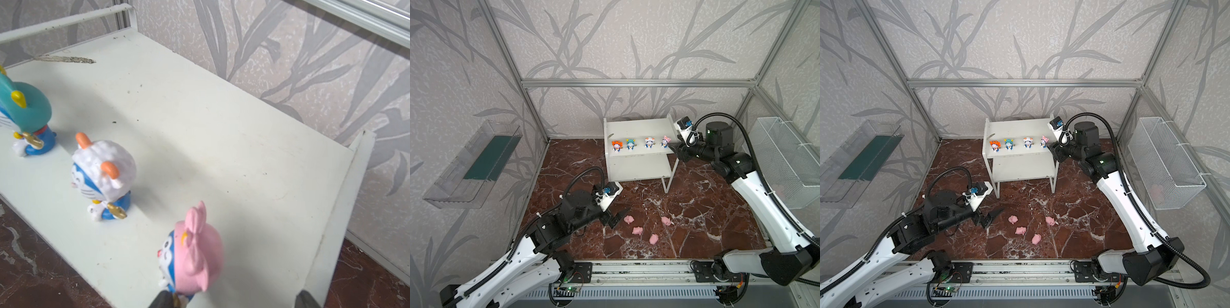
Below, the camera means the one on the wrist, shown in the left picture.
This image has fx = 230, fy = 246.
Query: the 3d offset from hand to the pink-hooded figurine at (191, 257) in hand frame
Options: left 1.3 centimeters; up 2.2 centimeters; forward 0.1 centimeters | left 1.3 centimeters; down 2.2 centimeters; forward 0.1 centimeters
Result: left 1.3 centimeters; up 2.2 centimeters; forward 0.1 centimeters
